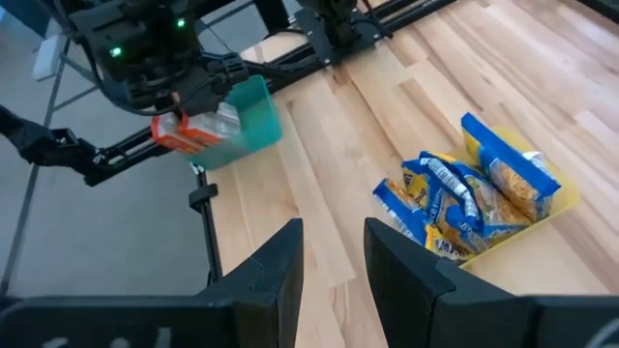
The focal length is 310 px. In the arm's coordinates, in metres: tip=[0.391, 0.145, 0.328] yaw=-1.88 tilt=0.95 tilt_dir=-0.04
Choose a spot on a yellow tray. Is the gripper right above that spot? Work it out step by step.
Yellow tray: at (566, 199)
Spot straight below the gripper: (409, 325)
Error right in the image ≈ 0.213 m
Error up in the image ≈ 0.137 m
Image right, in the arm's axes = (cos(yaw), sin(yaw)) = (cos(-1.88), sin(-1.88)) = (-0.304, -0.953)
Image up, in the arm's axes = (-sin(yaw), cos(yaw)) = (0.953, -0.304)
Move = error right · image right + error up · image up = 0.213 · (-0.304, -0.953) + 0.137 · (0.953, -0.304) = (0.066, -0.245) m
Target = tip + move = (0.391, 0.145) + (0.066, -0.245) = (0.457, -0.100) m
Distance to move = √(0.066² + (-0.245)²) = 0.254 m
Lined up (within 0.02 m)? 0.254 ≥ 0.02, so no
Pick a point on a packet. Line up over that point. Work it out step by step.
Packet: at (516, 172)
Spot straight below the gripper: (409, 325)
Error right in the image ≈ 0.134 m
Error up in the image ≈ 0.126 m
Image right, in the arm's axes = (cos(yaw), sin(yaw)) = (cos(-1.88), sin(-1.88)) = (-0.304, -0.953)
Image up, in the arm's axes = (-sin(yaw), cos(yaw)) = (0.953, -0.304)
Move = error right · image right + error up · image up = 0.134 · (-0.304, -0.953) + 0.126 · (0.953, -0.304) = (0.079, -0.166) m
Target = tip + move = (0.391, 0.145) + (0.079, -0.166) = (0.470, -0.021) m
Distance to move = √(0.079² + (-0.166)²) = 0.184 m
Lined up before the move (within 0.02 m)? 0.184 ≥ 0.02, so no
